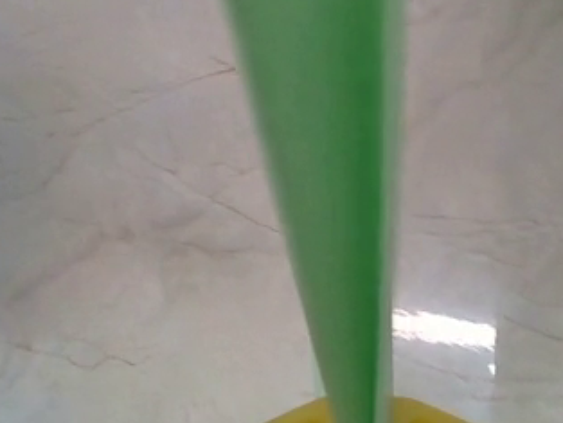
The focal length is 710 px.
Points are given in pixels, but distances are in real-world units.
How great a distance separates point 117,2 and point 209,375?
11.9cm

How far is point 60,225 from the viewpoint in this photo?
249 millimetres

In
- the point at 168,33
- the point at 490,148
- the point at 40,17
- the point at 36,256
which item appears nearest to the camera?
the point at 490,148

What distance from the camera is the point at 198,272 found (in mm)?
224

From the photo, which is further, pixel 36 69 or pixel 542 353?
pixel 36 69

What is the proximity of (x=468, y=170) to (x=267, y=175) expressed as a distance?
58 millimetres

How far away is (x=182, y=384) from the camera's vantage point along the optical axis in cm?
24.3

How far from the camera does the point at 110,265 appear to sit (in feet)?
0.797

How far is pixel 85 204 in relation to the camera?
240 mm

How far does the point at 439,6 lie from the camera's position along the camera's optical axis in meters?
0.159

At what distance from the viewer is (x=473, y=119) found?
0.164 metres

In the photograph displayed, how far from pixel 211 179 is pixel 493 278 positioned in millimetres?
86

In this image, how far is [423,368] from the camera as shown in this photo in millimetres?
193

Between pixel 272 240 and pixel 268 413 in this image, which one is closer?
pixel 272 240

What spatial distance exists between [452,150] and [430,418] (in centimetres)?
9.9

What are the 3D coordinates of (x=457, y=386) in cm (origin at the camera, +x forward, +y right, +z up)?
(18.9, 4.8, -4.7)

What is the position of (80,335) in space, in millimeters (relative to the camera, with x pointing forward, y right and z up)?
(263, -71, -44)

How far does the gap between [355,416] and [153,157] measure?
149 millimetres

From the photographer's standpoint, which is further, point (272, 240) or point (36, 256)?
point (36, 256)

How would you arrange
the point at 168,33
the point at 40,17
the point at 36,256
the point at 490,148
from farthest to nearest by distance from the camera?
the point at 36,256, the point at 40,17, the point at 168,33, the point at 490,148

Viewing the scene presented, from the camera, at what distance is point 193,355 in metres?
0.236

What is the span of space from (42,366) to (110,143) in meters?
0.102

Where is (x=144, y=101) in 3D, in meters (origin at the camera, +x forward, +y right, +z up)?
(0.213, -0.040, 0.033)
